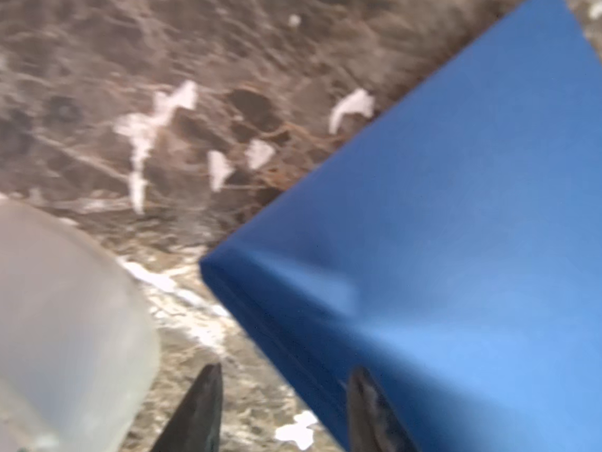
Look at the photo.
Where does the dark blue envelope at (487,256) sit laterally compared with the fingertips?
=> 5.5 centimeters right
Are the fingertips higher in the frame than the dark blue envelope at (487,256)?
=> no
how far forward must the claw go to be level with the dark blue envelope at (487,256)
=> 1.5 centimeters
